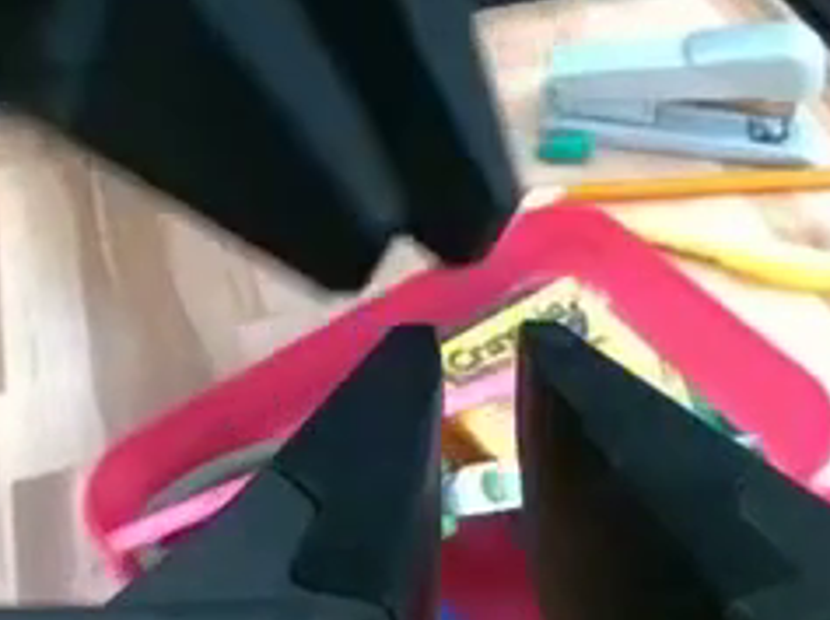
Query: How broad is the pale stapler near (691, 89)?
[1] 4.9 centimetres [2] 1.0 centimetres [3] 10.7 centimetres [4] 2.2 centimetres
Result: [1] 4.9 centimetres
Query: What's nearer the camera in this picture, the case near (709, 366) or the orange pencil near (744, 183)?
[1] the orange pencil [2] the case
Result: [2] the case
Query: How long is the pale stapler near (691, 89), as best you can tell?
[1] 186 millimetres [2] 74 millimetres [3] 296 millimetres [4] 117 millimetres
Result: [4] 117 millimetres
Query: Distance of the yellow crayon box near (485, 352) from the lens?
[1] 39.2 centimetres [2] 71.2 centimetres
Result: [1] 39.2 centimetres
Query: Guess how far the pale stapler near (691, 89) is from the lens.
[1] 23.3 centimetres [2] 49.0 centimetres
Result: [2] 49.0 centimetres
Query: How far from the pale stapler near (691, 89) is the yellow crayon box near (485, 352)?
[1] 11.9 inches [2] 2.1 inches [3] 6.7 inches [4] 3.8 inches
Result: [3] 6.7 inches
